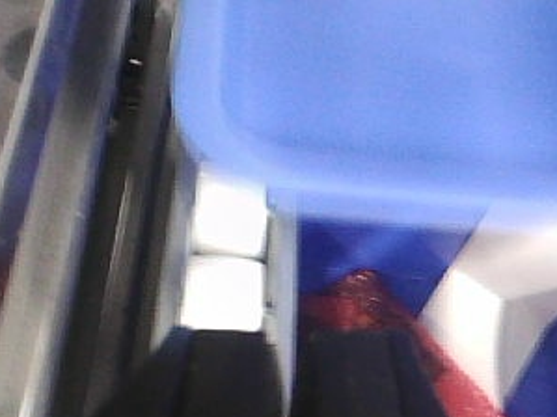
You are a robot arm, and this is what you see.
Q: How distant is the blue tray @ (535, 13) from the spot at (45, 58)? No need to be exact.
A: 18 centimetres
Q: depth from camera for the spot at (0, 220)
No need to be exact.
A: 24 centimetres
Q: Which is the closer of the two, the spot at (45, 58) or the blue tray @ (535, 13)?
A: the spot at (45, 58)
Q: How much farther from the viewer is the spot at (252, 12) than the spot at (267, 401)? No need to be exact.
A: 21 centimetres
